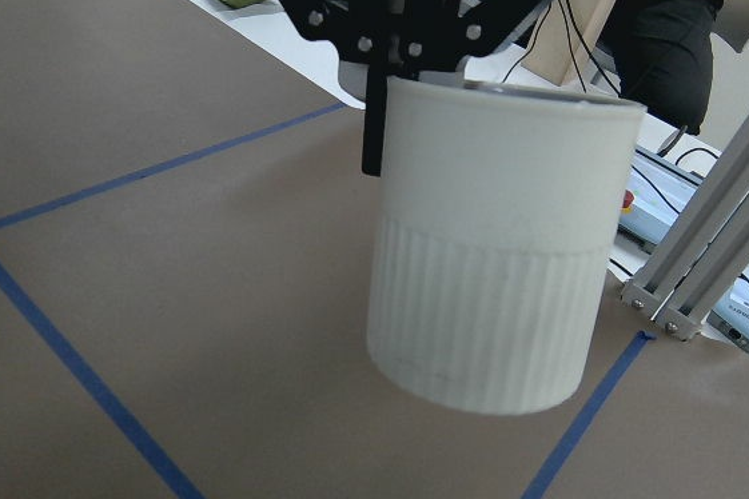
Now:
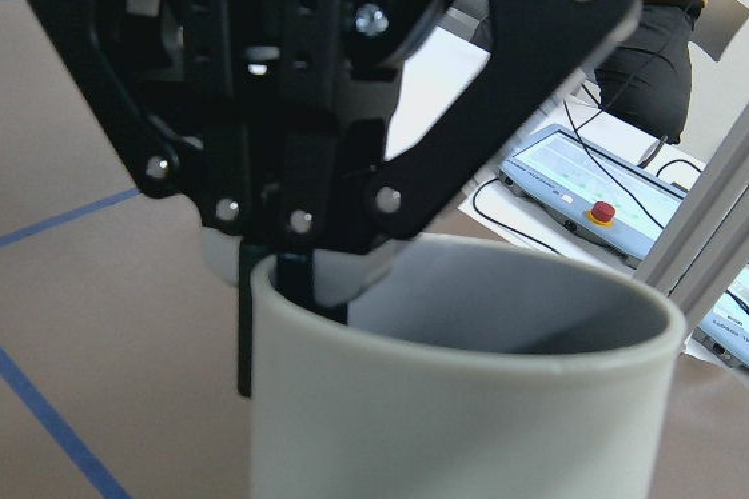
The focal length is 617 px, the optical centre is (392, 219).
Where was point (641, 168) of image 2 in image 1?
[660, 156]
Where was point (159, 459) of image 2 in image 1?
[190, 417]
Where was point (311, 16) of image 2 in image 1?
moved
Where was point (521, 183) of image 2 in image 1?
hidden
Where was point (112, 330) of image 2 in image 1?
[144, 296]
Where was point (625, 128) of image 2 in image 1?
[645, 117]
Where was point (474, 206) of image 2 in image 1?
hidden
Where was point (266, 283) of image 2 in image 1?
moved
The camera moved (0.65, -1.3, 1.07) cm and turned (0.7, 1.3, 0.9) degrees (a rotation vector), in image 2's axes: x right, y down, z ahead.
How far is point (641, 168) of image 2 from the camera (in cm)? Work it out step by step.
Match in image 1: (660, 156)
Lens distortion: small
With the camera's turn undone = (660, 156) rotated by (-0.7, -1.3, -0.9) degrees = (642, 160)
Shift in y = 160 - 168 = -8 px, too small to triangulate
Estimated depth ≈ 100.1 cm
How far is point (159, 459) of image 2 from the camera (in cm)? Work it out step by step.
Match in image 1: (190, 417)
Lens distortion: small
With the camera's turn undone = (190, 417) rotated by (-0.7, -1.3, -0.9) degrees = (177, 430)
Shift in y = 430 - 459 = -29 px
Pixels from centre = 430 - 219 = 211 px
Depth = (focal length * move down - pixels from centre * move ahead) / shift = (617 * (-1.3) - 211 * 1.07) / (-29) = (-802.1 - 225.77) / (-29) = -1027.87 / (-29) = 35.4 cm
